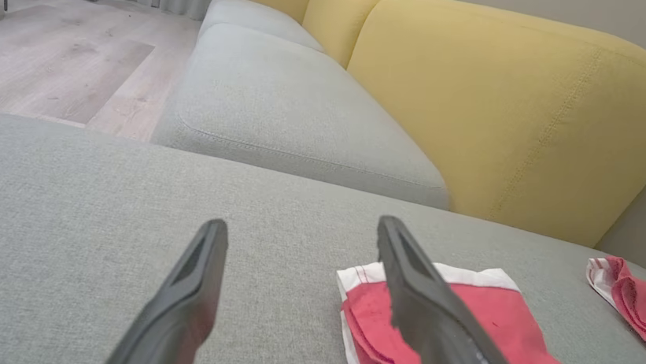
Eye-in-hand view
Seen from the camera, the spot at pixel [324, 81] lies at a depth of one hundred four centimetres.
The depth of the spot at pixel [328, 13] is two hundred seven centimetres.
The distance from the camera to the spot at pixel [75, 153] is thirty-six centimetres.
Of the spot at pixel [570, 46] and the spot at pixel [456, 84], the one with the larger depth is the spot at pixel [456, 84].
From the viewpoint of this photo, the spot at pixel [45, 135] is thirty-eight centimetres away.
The distance between the lens and the spot at pixel [415, 131] is one hundred two centimetres.
